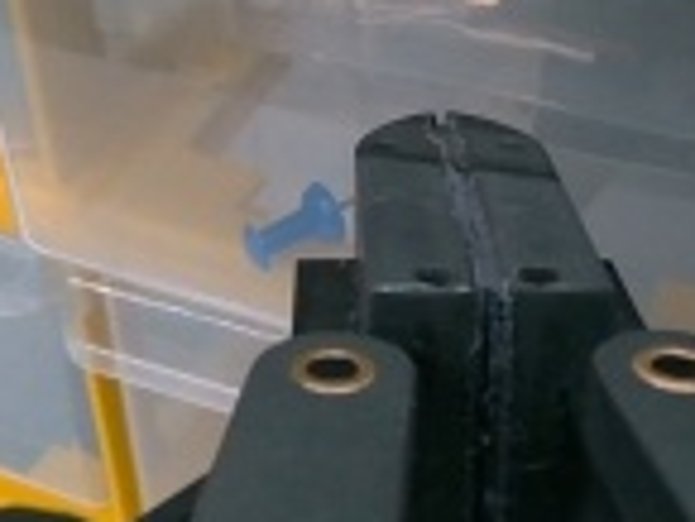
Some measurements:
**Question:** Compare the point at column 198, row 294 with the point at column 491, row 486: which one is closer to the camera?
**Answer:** The point at column 491, row 486, by the look of it.

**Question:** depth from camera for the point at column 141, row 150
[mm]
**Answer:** About 155 mm from the camera.

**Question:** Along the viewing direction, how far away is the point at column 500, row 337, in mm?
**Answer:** I'd estimate 84 mm.

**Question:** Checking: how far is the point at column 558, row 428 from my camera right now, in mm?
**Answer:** I'd estimate 87 mm.

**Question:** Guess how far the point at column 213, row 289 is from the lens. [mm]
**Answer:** The camera is 156 mm from the point at column 213, row 289.

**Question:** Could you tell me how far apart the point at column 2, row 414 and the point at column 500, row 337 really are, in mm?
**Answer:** Close to 165 mm.

